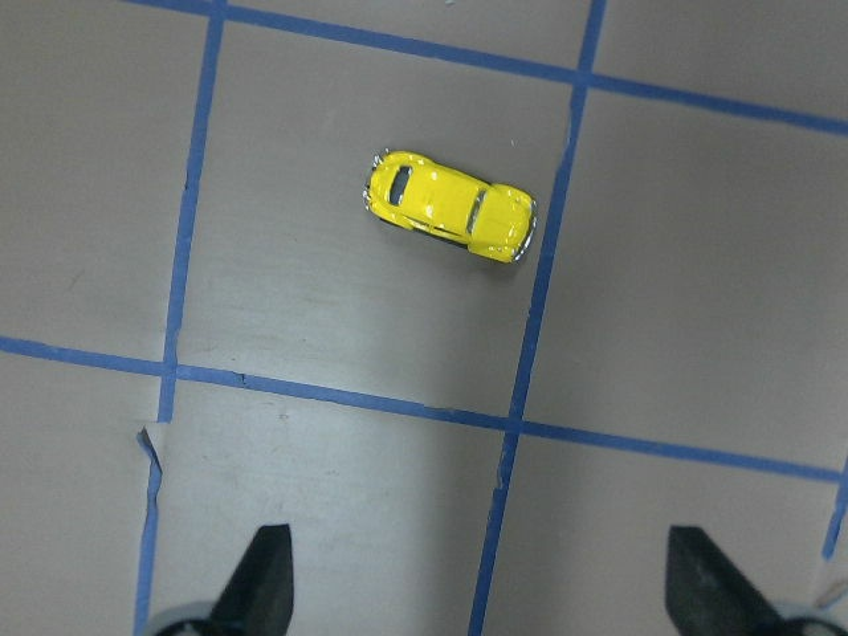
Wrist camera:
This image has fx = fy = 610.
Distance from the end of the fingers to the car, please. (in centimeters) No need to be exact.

The fingertips are 31 cm from the car.

